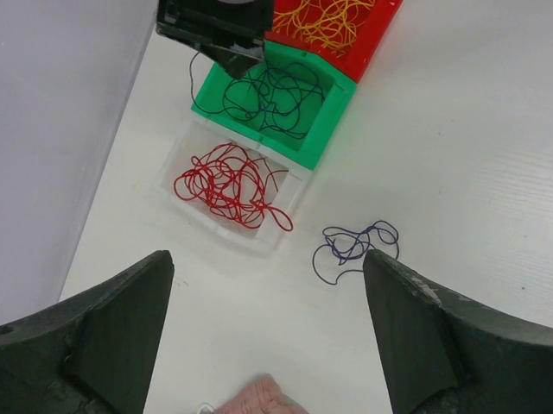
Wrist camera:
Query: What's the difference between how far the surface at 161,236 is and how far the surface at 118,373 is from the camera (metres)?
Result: 0.498 m
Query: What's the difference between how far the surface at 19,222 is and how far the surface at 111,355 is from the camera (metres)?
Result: 0.505 m
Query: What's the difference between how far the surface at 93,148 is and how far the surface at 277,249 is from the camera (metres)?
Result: 0.170 m
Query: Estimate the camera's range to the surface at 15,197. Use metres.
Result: 0.579 m
